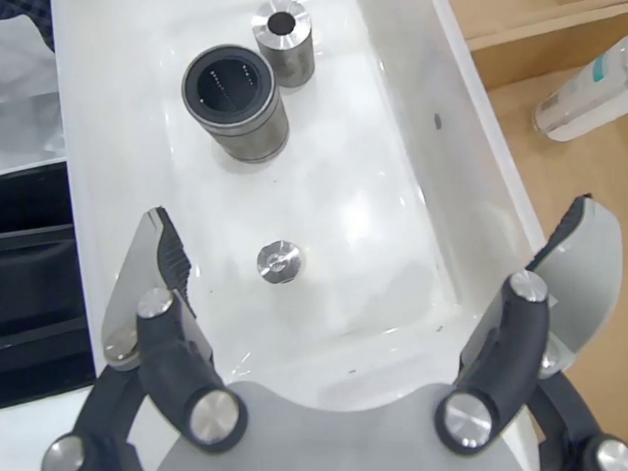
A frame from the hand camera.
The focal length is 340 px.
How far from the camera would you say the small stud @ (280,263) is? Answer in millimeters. Around 190 millimeters
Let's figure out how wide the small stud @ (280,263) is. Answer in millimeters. Around 25 millimeters
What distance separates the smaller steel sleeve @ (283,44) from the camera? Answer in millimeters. Around 213 millimeters
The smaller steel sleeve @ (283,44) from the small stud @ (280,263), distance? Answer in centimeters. Around 13.5 centimeters
